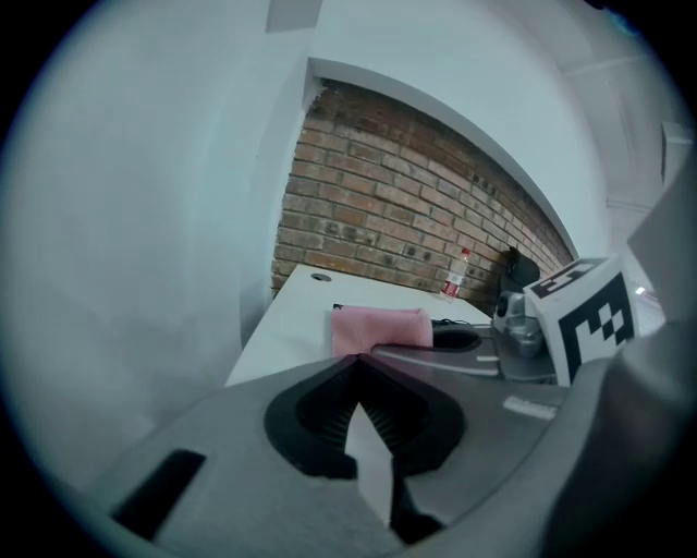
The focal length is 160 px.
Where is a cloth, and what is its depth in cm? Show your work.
Pixel: (379, 327)
Edges: (331, 331), (431, 331)
Apparent size = 431 - 331 = 100 px
Real size ~ 9.1 cm
Depth = focal length * real size / apparent size = 160 * 9.1 / 100 = 14.6 cm
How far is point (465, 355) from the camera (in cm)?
9.8
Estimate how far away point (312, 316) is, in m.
0.303
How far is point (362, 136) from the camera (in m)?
0.474
